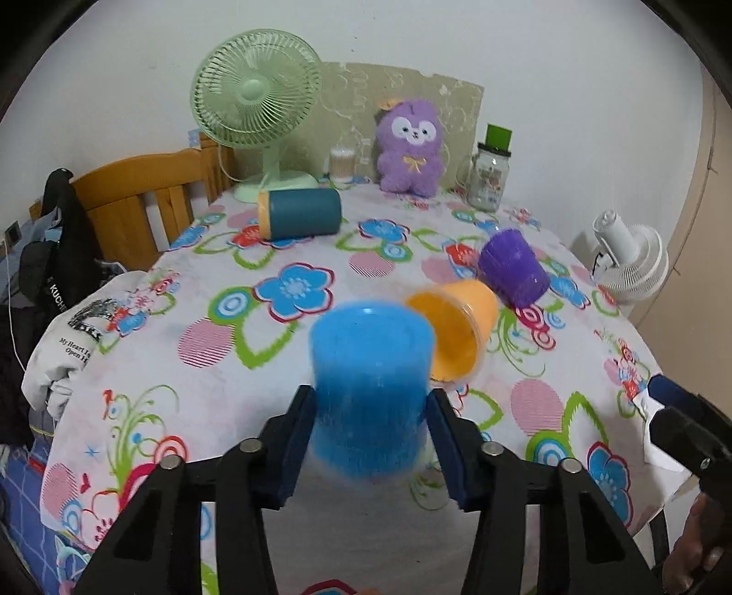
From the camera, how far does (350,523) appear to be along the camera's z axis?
0.131 meters

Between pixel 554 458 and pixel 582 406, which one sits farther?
pixel 582 406

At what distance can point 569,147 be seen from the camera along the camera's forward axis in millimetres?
514

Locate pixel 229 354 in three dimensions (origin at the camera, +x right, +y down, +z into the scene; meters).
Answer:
(-0.116, 0.029, 0.213)

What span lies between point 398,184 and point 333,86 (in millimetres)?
274

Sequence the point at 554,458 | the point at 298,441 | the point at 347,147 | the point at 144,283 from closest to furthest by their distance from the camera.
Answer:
the point at 298,441 < the point at 554,458 < the point at 144,283 < the point at 347,147

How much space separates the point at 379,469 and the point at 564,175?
2.811ft

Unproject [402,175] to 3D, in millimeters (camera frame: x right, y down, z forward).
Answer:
(66, -284, 501)

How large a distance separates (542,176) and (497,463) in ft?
2.639

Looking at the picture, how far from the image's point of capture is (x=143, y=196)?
1.726 feet

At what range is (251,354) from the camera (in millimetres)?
216

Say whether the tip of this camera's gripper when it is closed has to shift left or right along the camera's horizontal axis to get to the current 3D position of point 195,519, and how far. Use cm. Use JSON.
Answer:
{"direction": "left", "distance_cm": 5.1}

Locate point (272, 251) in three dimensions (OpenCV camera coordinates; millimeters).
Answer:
(-121, -86, 333)

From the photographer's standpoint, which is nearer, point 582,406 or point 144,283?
point 582,406

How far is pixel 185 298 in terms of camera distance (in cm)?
25.8

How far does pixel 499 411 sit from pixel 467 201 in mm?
477

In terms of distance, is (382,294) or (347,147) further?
(347,147)

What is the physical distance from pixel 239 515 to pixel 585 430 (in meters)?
0.258

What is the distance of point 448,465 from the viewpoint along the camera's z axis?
8.0 cm

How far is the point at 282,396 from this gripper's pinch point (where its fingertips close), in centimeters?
8.9

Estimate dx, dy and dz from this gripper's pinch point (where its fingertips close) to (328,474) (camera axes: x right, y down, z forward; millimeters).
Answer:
(-25, 60, 22)

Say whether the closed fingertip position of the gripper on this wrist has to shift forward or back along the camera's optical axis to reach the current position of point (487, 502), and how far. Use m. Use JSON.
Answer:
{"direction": "back", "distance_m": 0.074}

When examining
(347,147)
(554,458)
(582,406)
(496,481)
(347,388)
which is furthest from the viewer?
(347,147)

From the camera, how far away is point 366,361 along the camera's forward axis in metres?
0.117

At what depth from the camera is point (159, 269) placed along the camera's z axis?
0.957ft

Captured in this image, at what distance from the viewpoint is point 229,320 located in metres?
0.241

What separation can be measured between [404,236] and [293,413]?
33.5 cm
